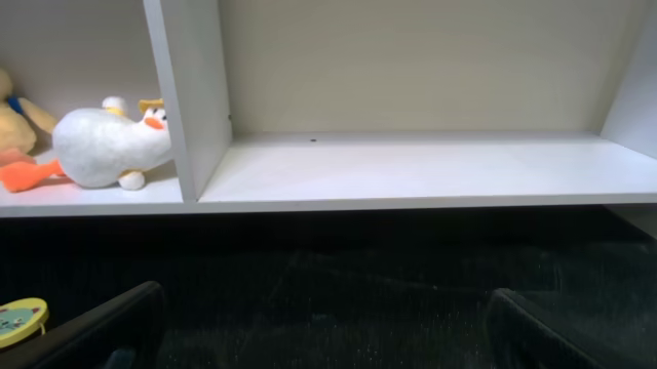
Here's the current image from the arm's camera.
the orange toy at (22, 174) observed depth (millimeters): 315
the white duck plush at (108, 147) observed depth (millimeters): 306
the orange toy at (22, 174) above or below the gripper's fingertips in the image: above
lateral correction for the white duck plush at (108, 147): left
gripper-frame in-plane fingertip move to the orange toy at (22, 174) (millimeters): left by 292, down by 65
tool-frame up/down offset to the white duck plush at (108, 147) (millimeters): down by 39
